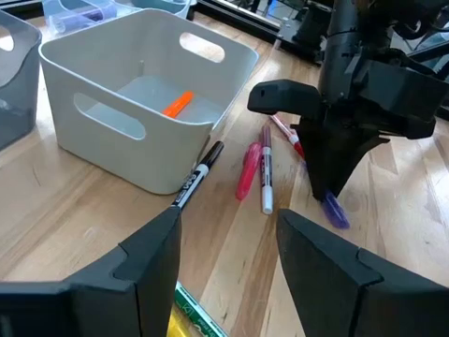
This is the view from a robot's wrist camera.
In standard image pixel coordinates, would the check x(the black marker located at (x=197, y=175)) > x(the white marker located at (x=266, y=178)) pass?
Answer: No
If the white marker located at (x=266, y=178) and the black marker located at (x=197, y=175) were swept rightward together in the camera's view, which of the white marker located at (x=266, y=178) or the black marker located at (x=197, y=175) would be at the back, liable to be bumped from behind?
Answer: The black marker
